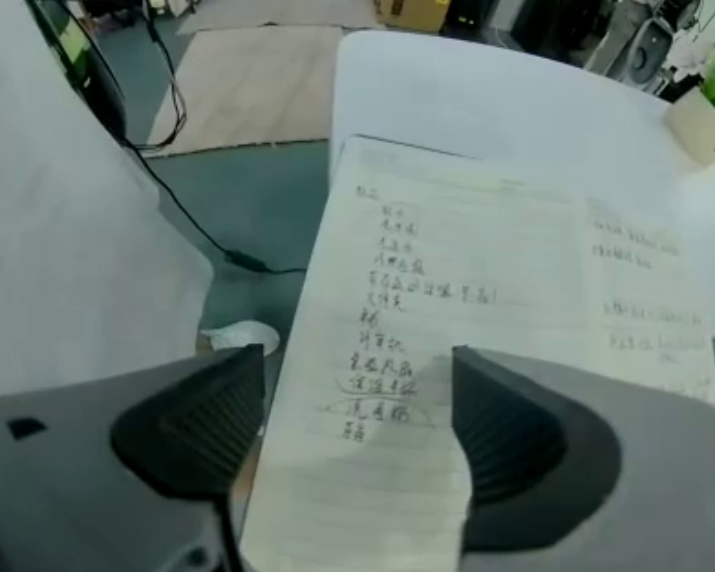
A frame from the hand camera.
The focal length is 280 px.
I'd like the distance from the camera to the surface at (339, 17).
Answer: About 1346mm.
I'd like to know the distance between the surface at (167, 145) and the surface at (271, 178).
Answer: About 554mm.
How far does the camera sit from the surface at (511, 48)?
Answer: About 1567mm.
What's the z-distance of the surface at (271, 178) from the camera?
Answer: About 999mm.
Let me know the depth of the surface at (205, 172).
Answer: About 970mm.
How far away does the surface at (253, 170) sit from the point where this was shot?
Answer: About 996mm.
please estimate depth for the surface at (167, 145)
Answer: About 969mm.
Between the surface at (339, 17) and the surface at (205, 172), how far is it?
Answer: About 1579mm.
